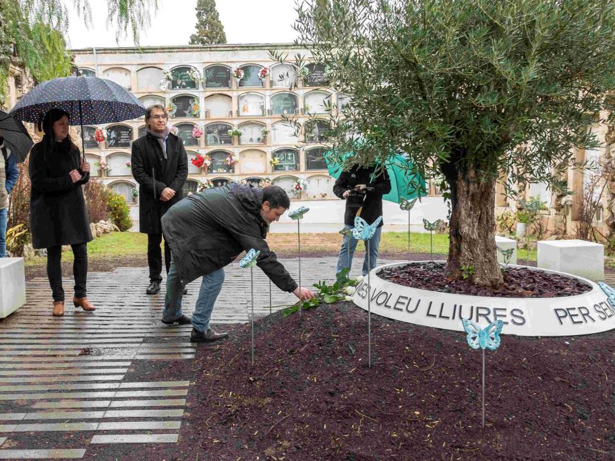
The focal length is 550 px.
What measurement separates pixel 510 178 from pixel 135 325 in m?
2.99

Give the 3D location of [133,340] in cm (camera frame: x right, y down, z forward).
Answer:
(-125, 79, 398)

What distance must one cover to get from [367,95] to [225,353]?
5.74 feet

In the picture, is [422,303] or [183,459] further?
[422,303]

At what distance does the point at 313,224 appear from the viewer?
1527 cm

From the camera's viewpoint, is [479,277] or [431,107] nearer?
[431,107]

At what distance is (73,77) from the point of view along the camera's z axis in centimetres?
473

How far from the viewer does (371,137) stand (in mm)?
2994

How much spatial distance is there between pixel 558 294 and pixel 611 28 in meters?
1.45

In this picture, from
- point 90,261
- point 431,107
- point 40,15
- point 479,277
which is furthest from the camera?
point 90,261

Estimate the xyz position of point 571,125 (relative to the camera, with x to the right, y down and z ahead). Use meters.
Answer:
(1.47, -0.58, 3.03)

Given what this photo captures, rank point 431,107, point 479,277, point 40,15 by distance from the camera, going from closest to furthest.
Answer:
point 431,107 → point 479,277 → point 40,15

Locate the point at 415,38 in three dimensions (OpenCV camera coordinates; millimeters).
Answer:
(532, -948, 2710)

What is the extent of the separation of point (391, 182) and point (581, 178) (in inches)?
235

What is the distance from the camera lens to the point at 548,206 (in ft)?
35.6

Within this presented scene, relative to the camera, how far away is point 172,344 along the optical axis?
12.6 ft

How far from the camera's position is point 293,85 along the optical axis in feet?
10.2

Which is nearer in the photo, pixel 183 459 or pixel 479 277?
pixel 183 459

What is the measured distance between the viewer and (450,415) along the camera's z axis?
2328 mm

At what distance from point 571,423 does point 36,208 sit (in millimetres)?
3943

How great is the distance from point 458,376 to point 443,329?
1.38 feet

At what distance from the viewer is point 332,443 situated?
7.41 feet

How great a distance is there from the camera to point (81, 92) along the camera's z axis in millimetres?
4493
